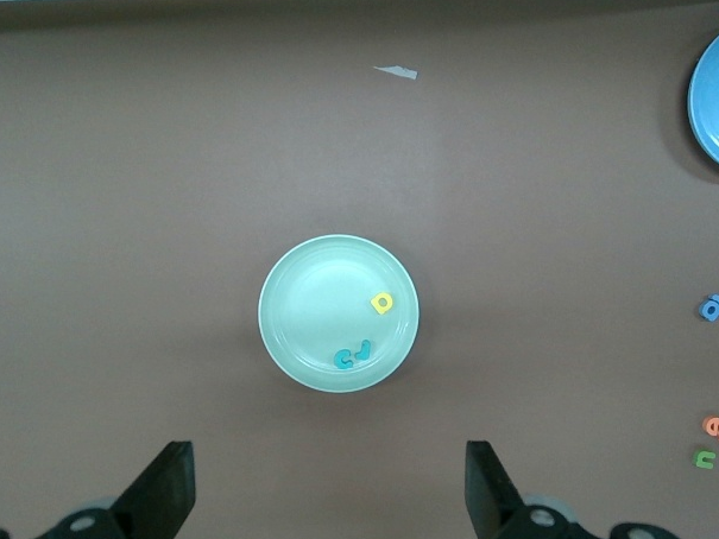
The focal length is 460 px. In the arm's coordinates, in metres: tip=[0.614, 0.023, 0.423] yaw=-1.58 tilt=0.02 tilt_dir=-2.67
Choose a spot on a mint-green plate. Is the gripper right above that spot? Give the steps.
Mint-green plate: pixel (317, 312)
Where the gripper would land: (348, 289)
Error right in the picture: about -0.040 m
Error up in the picture: about -0.028 m
Picture right, in the arm's axes = (cos(yaw), sin(yaw)) = (cos(-1.58), sin(-1.58)) = (-0.009, -1.000)
Picture up, in the arm's axes = (-sin(yaw), cos(yaw)) = (1.000, -0.009)
Move = error right * picture right + error up * picture up = -0.040 * (-0.009, -1.000) + (-0.028) * (1.000, -0.009) = (-0.028, 0.040) m
New position = tip + move = (0.614, 0.023) + (-0.028, 0.040) = (0.586, 0.063) m
Distance to move = sqrt((-0.028)^2 + 0.040^2) = 0.049 m
Lined up (within 0.02 m)? 0.049 >= 0.02, so no
